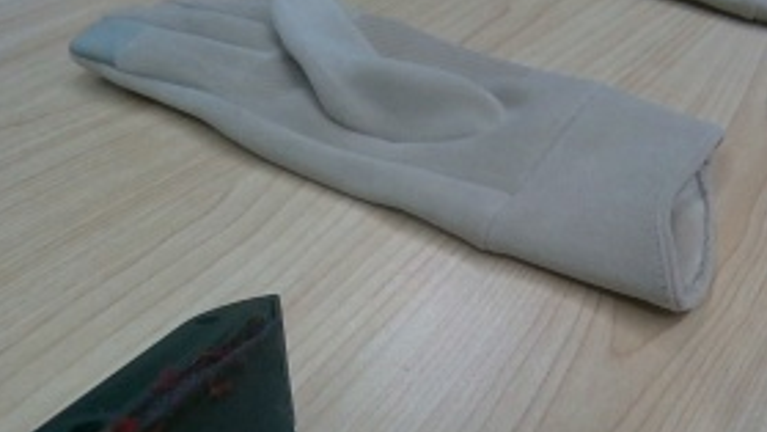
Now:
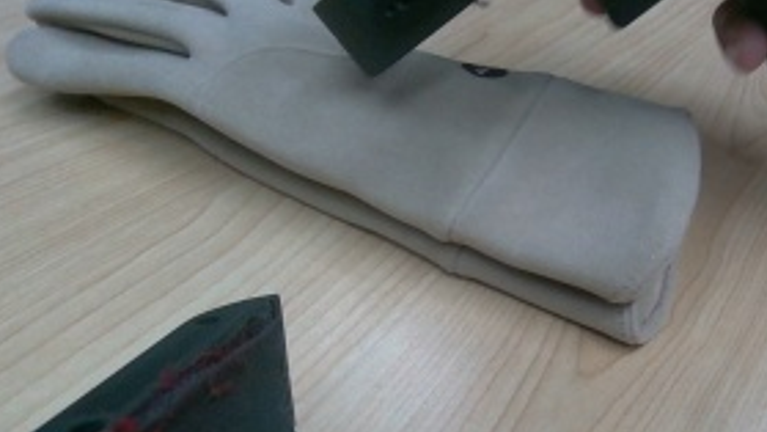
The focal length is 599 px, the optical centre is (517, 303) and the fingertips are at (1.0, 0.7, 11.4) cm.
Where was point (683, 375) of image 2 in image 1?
[724, 352]
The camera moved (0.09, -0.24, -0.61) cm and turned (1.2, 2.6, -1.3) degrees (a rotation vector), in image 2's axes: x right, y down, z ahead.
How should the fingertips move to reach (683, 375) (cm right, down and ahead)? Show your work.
Match in image 1: (724, 352)
Lens distortion: small
Without the rotation = (724, 352) rotated by (-1.2, -2.6, 1.3) degrees = (693, 368)
Parallax in x = 693 − 683 = 10 px
Pixels from centre = 693 − 517 = 176 px
Depth = (focal length × move right − pixels from centre × move ahead) ÷ parallax = (599 × 0.09 − 176 × (-0.61)) ÷ 10 = (53.91 − (-107.36)) ÷ 10 = 161.27 ÷ 10 = 16.1 cm
Right of the camera = (x − centre x) × depth ÷ focal length = (683 − 517) × 16.1 ÷ 599 = 4.5 cm
Down from the camera = (y − centre y) × depth ÷ focal length = (375 − 303) × 16.1 ÷ 599 = 1.9 cm
Offset = (right, down, depth) − fingertips = (4.5, 1.9, 16.1) − (1.0, 0.7, 11.4) = (3.5, 1.2, 4.7) cm
Between the fingers? no
